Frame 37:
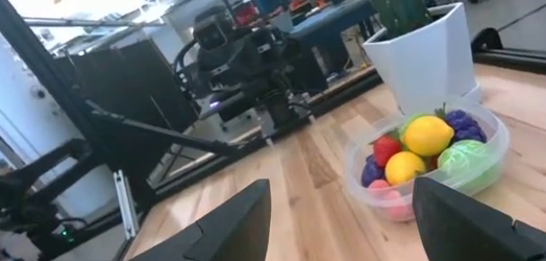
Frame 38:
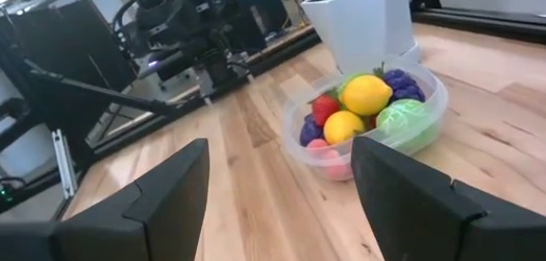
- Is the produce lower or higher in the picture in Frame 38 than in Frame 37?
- higher
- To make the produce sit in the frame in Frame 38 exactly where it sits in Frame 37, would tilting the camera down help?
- no
